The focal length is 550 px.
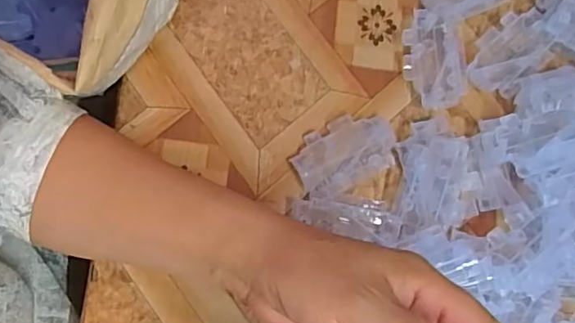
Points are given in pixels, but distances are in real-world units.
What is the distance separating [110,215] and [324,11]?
0.680ft

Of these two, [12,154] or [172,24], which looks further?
[172,24]

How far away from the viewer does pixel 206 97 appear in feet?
1.20

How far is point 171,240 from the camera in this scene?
0.28 m

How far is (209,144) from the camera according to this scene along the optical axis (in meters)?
0.36

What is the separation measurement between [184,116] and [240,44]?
6.4cm

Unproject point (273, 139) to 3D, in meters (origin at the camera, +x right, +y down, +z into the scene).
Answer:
(-0.009, -0.015, 0.364)

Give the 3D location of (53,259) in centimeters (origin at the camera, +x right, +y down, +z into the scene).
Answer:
(-17.0, 7.1, 39.0)

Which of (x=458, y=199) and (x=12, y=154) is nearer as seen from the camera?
(x=12, y=154)

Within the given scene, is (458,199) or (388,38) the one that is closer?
(458,199)

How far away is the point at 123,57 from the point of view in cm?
32.6

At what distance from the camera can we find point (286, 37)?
0.38m

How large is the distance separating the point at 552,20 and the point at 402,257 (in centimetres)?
23.6

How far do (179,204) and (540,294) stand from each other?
0.22 m

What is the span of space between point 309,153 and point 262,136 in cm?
3.4

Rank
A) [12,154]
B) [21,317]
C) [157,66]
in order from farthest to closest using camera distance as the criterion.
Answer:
[157,66] → [21,317] → [12,154]

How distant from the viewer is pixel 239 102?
367 millimetres

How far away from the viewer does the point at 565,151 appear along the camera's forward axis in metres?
0.35

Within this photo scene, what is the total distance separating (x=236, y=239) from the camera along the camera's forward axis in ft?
0.85

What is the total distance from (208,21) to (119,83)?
0.07 m

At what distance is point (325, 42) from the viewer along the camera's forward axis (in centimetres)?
38.6

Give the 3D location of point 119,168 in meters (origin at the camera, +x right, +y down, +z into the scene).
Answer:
(-0.089, 0.003, 0.288)

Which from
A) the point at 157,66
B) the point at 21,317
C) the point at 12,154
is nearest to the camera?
the point at 12,154
